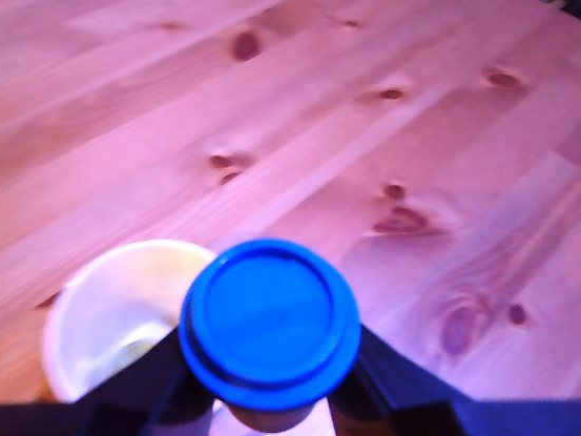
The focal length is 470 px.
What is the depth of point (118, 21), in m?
0.442
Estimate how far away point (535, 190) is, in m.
0.354
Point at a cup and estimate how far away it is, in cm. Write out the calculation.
Position in the image: (269, 332)
Edges: (208, 265), (332, 390)
Span in pixels = √((332 - 208)² + (390 - 265)²) = 176 px
Physical span ≈ 3.5 cm
Distance from the camera = focal length × physical span / span in pixels = 470 × 3.5 / 176 = 9.3 cm
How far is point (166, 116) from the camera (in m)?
0.376
